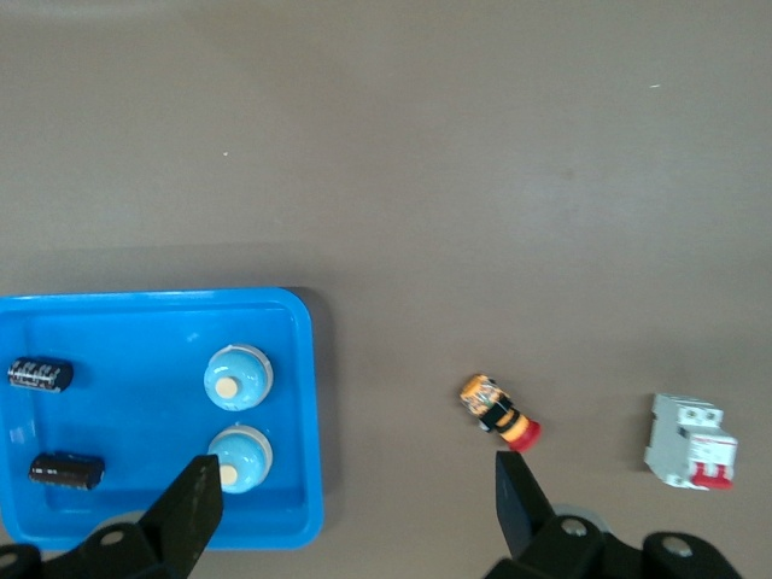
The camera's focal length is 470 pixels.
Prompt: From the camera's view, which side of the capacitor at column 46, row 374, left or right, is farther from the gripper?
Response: left

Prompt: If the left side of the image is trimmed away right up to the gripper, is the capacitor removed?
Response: yes

